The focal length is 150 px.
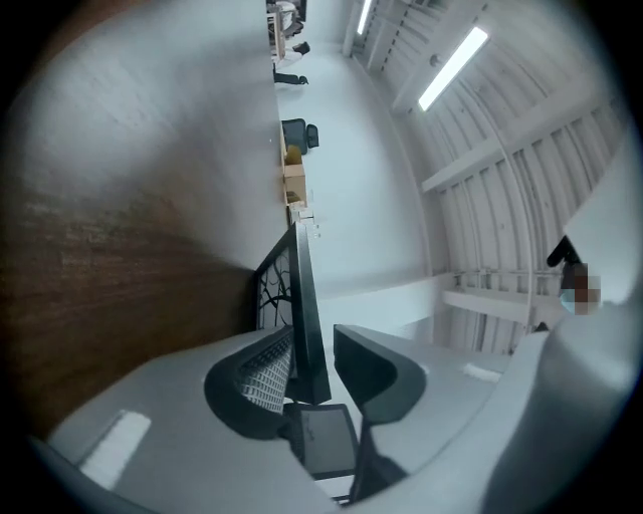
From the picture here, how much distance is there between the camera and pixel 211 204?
0.12 meters

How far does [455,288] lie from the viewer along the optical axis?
1.51 m

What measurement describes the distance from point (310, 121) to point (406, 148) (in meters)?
1.46

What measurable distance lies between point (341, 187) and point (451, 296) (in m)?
1.90

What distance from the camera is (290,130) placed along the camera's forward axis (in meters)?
1.54

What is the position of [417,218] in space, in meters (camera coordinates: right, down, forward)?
(1.274, -0.502, 1.758)

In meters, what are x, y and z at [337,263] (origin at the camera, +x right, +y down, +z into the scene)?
(0.196, 0.081, 1.740)

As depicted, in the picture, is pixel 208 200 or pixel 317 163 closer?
pixel 208 200

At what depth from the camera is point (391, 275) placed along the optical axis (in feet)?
5.68

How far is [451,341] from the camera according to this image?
166.0 cm

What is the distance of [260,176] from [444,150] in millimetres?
2489

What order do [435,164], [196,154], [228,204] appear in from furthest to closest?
[435,164]
[228,204]
[196,154]

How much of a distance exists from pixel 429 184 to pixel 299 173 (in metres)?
1.83

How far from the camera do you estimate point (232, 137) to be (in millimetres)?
150

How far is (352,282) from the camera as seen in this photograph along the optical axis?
1729 mm

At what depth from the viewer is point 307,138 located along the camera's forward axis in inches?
64.68

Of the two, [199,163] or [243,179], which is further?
[243,179]

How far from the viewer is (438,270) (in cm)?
171.5

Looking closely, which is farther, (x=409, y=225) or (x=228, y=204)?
(x=409, y=225)

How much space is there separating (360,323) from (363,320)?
4.6 cm

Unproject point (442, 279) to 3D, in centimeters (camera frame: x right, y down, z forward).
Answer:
(146.9, 27.8, 152.2)

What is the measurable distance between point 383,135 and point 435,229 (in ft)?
5.14

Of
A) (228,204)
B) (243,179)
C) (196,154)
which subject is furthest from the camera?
(243,179)
